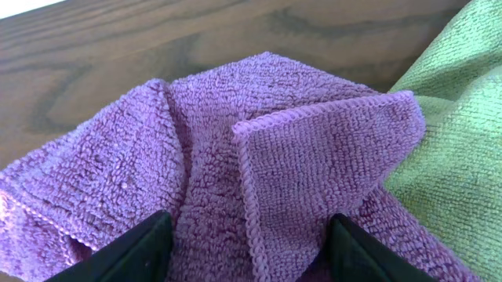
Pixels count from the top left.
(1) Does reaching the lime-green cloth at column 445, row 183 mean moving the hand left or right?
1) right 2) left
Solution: 1
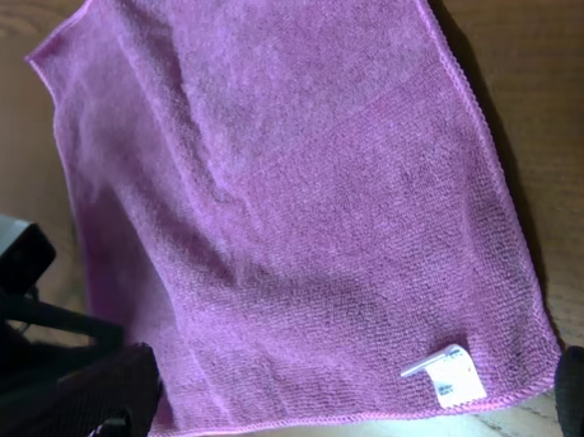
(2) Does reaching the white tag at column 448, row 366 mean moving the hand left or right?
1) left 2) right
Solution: 2
